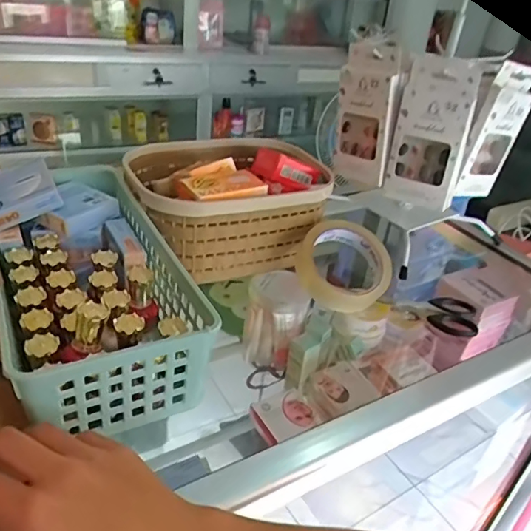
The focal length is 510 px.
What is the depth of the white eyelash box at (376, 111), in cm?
57.8
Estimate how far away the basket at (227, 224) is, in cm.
58.3
